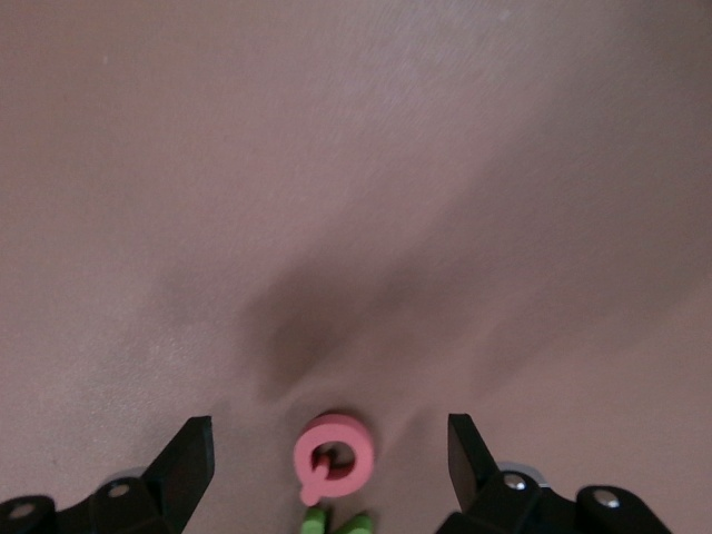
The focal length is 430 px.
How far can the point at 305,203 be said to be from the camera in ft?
0.552

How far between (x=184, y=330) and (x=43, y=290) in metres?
0.059

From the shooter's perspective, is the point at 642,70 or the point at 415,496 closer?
the point at 642,70

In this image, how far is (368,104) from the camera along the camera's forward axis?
163 millimetres

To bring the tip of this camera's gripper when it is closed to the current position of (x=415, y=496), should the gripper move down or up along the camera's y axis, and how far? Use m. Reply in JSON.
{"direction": "down", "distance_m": 0.040}

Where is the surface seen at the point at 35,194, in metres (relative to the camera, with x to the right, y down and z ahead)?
(-0.127, -0.029, 0.168)

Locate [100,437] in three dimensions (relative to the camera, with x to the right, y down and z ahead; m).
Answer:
(-0.111, 0.073, 0.183)

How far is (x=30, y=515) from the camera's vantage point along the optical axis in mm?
96

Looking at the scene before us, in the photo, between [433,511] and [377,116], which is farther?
[433,511]

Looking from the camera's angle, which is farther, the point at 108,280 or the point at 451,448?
the point at 108,280

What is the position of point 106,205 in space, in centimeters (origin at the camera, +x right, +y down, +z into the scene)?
(-9.9, -2.5, 16.8)

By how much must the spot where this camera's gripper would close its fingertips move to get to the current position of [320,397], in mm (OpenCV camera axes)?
(-5, -6, 17)

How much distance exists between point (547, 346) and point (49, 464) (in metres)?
0.219

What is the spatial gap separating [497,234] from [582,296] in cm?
4.4

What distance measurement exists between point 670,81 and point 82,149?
0.226 meters

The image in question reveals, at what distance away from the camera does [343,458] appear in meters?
0.185

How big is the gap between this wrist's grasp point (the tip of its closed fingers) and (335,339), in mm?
33

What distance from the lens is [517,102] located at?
163mm

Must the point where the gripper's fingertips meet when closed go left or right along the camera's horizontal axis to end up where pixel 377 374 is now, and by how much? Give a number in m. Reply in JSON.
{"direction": "right", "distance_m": 0.019}

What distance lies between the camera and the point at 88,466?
0.185 metres

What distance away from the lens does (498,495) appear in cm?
10.1

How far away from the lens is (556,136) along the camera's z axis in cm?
16.5

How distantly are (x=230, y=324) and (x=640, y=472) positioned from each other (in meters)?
0.187

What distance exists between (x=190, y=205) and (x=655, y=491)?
0.232 m

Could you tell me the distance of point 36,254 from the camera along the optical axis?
0.562 feet
